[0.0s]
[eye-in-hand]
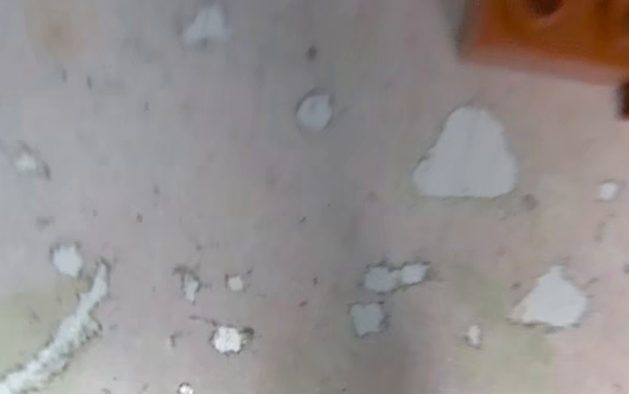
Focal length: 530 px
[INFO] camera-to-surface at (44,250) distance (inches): 4.6
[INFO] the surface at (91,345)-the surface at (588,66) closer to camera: surface at (588,66)
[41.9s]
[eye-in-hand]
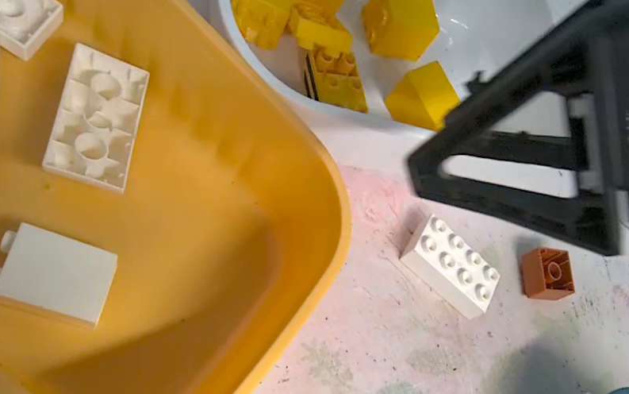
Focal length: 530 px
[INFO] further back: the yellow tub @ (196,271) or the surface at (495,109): yellow tub @ (196,271)
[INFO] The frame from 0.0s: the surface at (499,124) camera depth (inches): 4.2
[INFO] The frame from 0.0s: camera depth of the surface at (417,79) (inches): 4.2
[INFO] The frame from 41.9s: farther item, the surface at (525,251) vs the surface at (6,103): surface at (525,251)
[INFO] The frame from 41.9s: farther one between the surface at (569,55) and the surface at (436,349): surface at (436,349)
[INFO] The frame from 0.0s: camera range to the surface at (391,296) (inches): 4.4
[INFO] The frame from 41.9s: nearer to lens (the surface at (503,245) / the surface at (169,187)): surface at (169,187)
